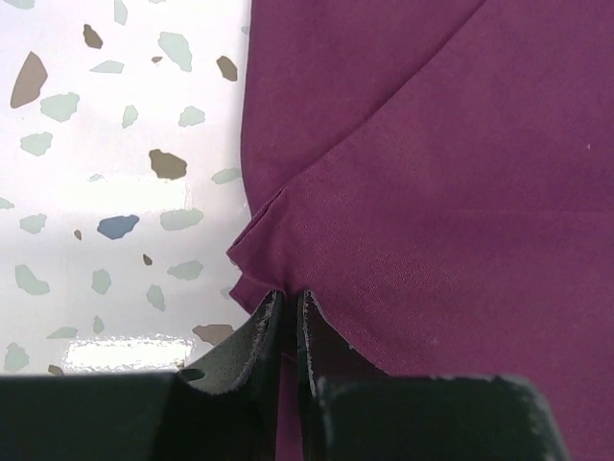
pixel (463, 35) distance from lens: 19.6 centimetres
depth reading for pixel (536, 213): 20.4 centimetres
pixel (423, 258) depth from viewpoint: 19.3 centimetres
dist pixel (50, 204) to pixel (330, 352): 16.6 centimetres
